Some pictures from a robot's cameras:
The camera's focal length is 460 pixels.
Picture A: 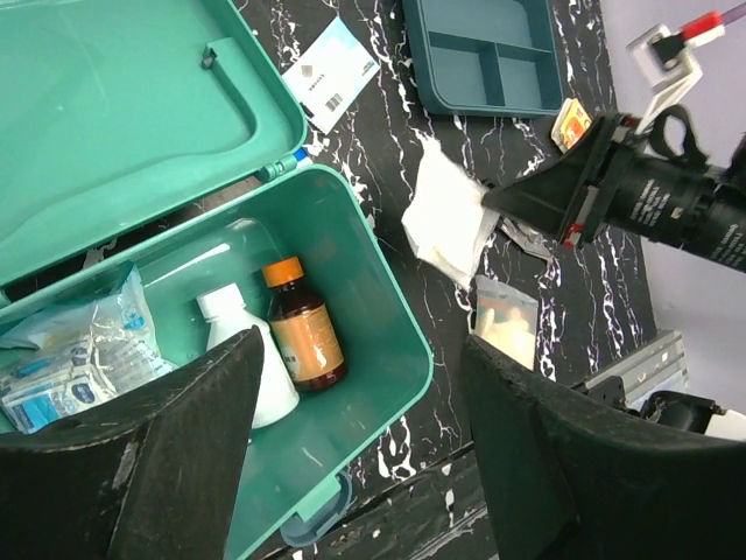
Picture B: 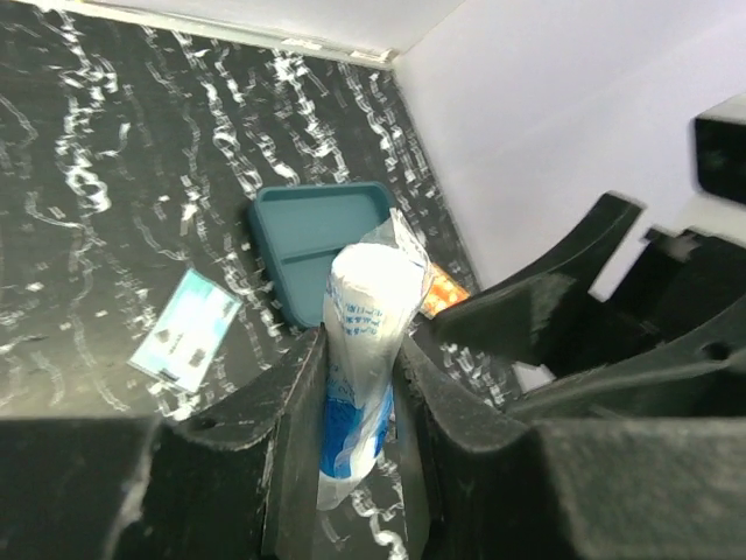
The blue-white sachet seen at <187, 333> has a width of 0.058 m.
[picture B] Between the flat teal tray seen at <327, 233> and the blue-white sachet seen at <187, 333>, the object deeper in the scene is the flat teal tray.
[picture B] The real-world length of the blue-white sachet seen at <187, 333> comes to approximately 0.100 m.
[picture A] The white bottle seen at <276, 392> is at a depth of 0.316 m.
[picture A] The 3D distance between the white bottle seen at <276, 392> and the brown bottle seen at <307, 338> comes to 0.044 m.
